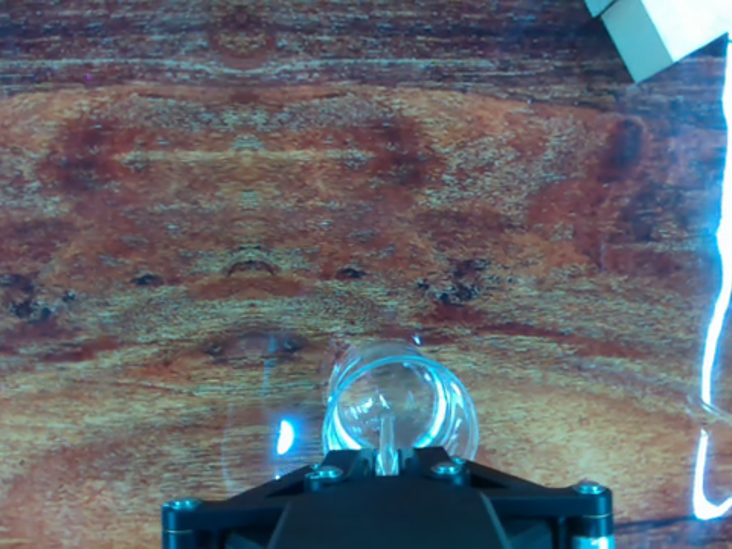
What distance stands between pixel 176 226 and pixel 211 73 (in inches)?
4.55

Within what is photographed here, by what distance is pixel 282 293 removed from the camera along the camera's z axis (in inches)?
20.61

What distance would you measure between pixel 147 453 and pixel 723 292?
465mm

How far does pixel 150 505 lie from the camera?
0.52m

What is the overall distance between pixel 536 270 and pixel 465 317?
0.218ft

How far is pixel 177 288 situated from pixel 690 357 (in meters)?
0.40

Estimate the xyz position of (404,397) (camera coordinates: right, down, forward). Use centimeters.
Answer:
(2.9, 9.1, 51.0)

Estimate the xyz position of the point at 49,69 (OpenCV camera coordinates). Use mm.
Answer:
(-229, -148, 512)

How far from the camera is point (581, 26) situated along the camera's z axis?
534 mm

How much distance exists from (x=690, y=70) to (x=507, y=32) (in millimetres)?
149

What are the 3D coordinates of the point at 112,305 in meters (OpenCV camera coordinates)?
(-0.187, 0.023, 0.516)

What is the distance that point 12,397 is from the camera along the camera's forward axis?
514mm

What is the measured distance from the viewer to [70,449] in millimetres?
516

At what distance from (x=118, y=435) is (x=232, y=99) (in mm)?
263

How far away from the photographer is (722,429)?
544 millimetres

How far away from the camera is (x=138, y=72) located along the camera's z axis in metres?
0.51

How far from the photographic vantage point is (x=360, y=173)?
525 mm

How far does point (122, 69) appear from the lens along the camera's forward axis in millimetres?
514
